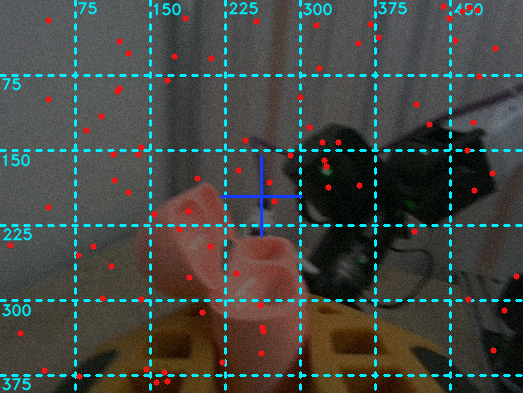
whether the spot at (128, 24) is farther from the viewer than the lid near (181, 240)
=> Yes.
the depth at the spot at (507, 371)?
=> It's about 0.41 m away.
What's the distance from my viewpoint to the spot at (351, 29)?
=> 0.68 m or so.
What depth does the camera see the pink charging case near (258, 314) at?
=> It's 0.06 m away.
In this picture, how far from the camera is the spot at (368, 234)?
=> It's about 0.28 m away.
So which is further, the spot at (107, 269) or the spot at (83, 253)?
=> That would be the spot at (83, 253).
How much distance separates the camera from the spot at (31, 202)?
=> That's 0.62 m.
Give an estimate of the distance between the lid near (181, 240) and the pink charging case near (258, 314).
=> Roughly 0.02 m in a straight line.
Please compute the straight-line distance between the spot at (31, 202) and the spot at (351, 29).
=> Straight line: 0.75 m.
